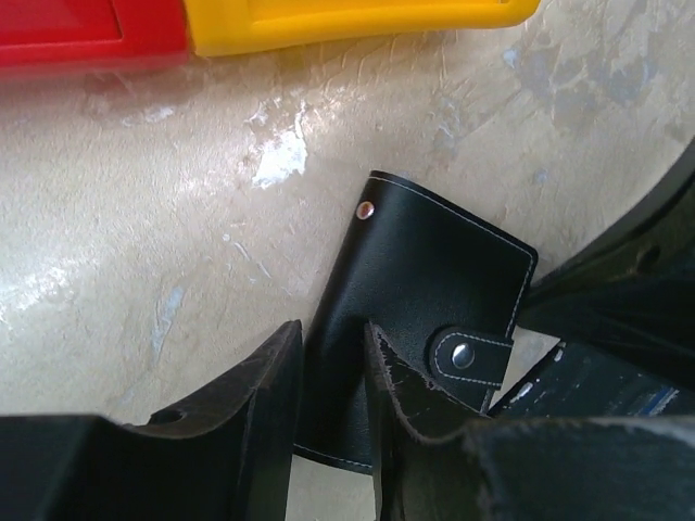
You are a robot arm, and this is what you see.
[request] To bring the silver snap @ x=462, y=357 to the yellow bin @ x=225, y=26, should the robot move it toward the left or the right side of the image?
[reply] Left
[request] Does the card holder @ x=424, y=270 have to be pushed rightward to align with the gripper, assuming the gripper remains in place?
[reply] No
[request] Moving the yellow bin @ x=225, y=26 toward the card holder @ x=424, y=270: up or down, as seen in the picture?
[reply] Down
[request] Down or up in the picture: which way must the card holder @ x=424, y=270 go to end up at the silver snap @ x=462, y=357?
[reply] Down
